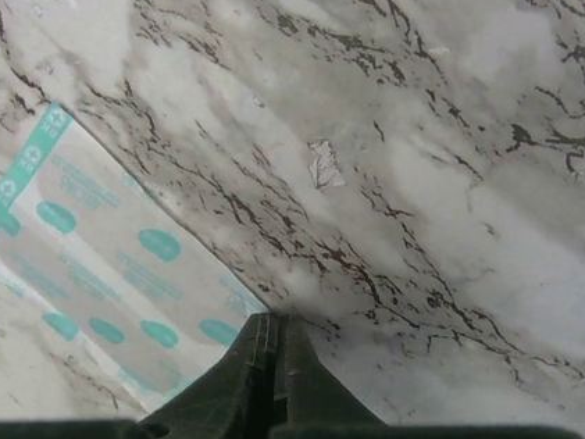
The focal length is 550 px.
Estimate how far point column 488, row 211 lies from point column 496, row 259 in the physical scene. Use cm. 1.2 cm.
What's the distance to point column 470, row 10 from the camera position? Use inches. 4.2 in.
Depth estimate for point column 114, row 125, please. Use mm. 142 mm.
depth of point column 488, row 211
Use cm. 12.1 cm.
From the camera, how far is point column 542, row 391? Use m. 0.134 m.
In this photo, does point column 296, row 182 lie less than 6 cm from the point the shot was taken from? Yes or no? No.
